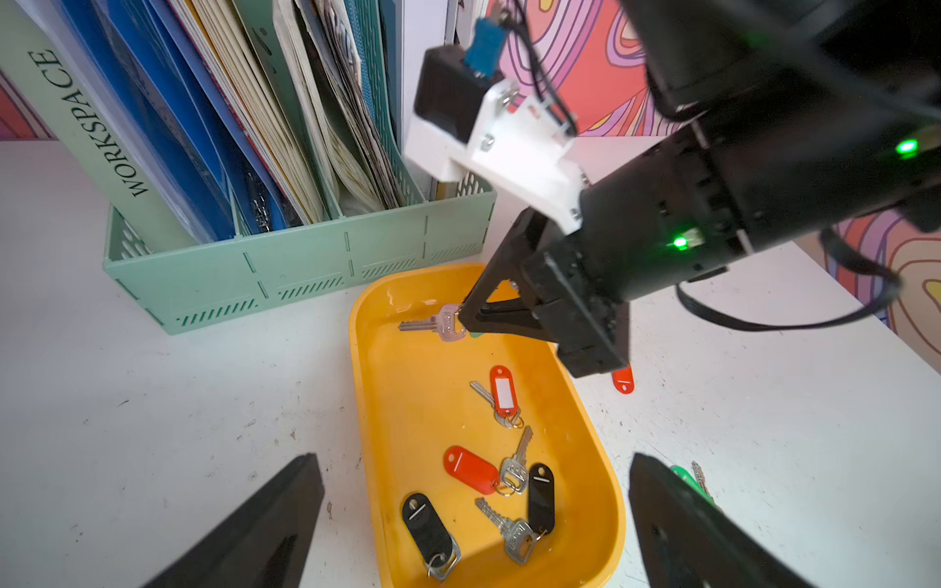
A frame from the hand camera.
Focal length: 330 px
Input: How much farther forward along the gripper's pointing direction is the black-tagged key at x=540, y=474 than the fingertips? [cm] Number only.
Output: 12.4
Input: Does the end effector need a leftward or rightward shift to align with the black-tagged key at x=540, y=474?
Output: right
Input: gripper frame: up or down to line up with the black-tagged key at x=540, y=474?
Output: down
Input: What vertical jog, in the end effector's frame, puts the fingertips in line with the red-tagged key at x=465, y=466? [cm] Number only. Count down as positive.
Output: +16.1
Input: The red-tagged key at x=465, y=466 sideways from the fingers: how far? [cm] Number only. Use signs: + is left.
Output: +0.5
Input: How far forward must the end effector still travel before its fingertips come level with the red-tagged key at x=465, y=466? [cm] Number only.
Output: 12.1
